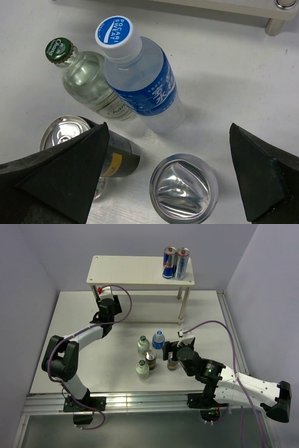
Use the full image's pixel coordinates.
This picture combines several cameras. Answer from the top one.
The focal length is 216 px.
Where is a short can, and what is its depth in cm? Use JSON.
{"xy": [183, 189], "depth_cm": 16.8}
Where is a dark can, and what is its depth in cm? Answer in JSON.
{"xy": [123, 157], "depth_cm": 25.7}
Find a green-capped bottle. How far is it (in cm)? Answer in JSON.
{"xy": [86, 78], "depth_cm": 23.8}
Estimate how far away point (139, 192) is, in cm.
31.2
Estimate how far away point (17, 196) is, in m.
0.066
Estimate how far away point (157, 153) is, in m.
0.328
